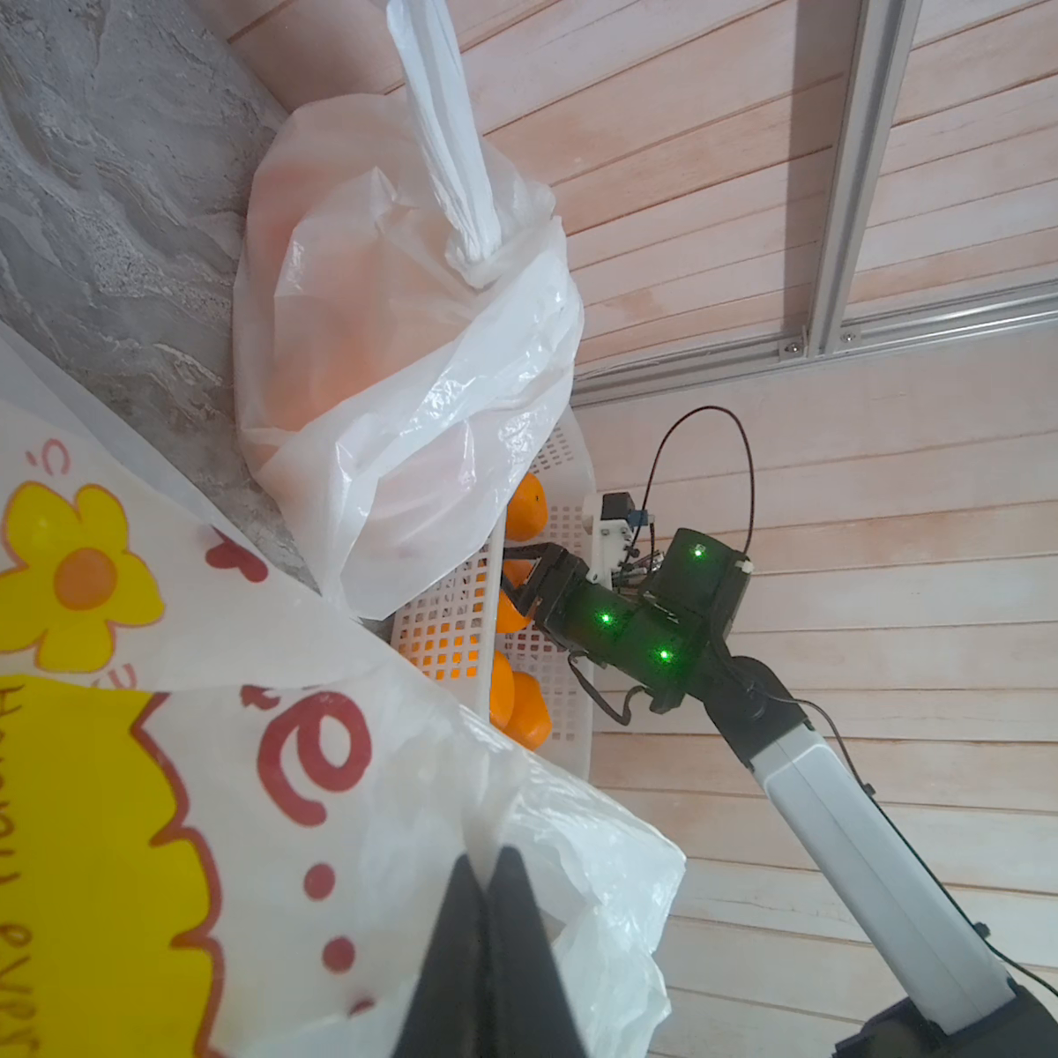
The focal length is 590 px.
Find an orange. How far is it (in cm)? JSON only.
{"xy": [525, 526], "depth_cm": 59.1}
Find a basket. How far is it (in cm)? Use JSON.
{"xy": [443, 637], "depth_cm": 42.4}
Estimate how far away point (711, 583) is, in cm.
46.4
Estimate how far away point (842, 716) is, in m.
0.68
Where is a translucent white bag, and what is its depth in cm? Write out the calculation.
Pixel: (408, 302)
Edges: (284, 127), (503, 508)
Span in the image = sqrt((503 - 284)^2 + (508 - 127)^2) = 439 px
Physical span: about 23.4 cm
Depth = focal length * physical span / span in the image = 590 * 23.4 / 439 = 31.4 cm
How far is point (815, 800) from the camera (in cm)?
41.1
